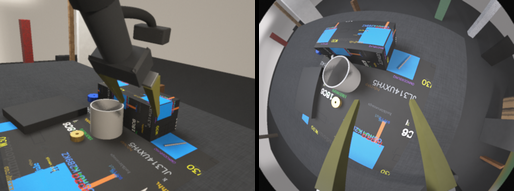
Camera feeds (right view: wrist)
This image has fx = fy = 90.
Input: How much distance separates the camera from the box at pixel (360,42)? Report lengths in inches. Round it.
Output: About 7 in.
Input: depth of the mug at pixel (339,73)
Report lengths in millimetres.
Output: I'd estimate 269 mm.
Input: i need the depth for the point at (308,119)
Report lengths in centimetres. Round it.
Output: It's 27 cm away.
